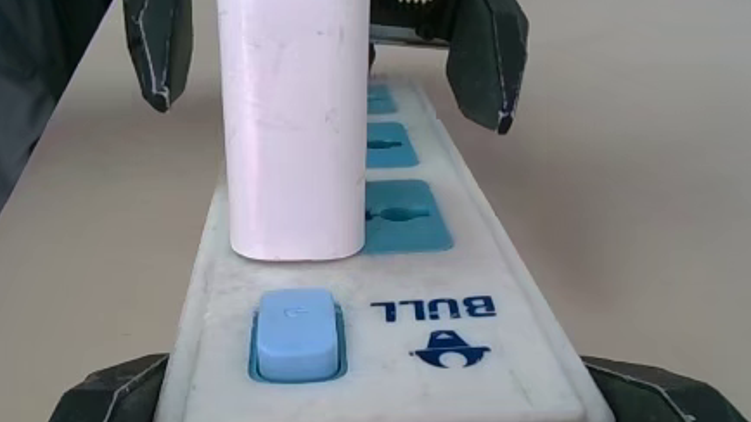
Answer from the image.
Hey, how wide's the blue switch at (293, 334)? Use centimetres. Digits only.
1.2
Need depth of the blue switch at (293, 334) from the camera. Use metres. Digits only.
0.089
